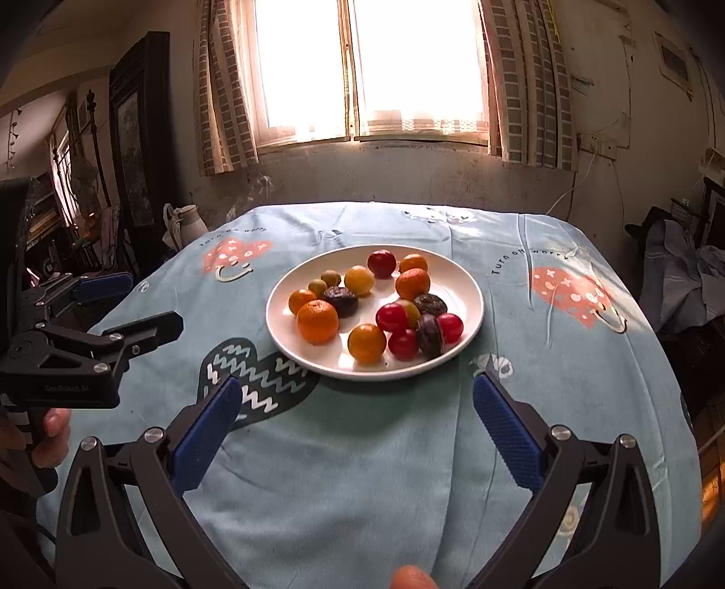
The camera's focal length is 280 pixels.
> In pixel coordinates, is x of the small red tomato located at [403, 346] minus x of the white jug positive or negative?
positive
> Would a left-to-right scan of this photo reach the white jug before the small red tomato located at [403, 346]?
yes
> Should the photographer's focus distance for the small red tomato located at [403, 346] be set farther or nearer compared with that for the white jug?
nearer
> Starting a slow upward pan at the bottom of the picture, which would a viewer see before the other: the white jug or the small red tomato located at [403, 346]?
the small red tomato
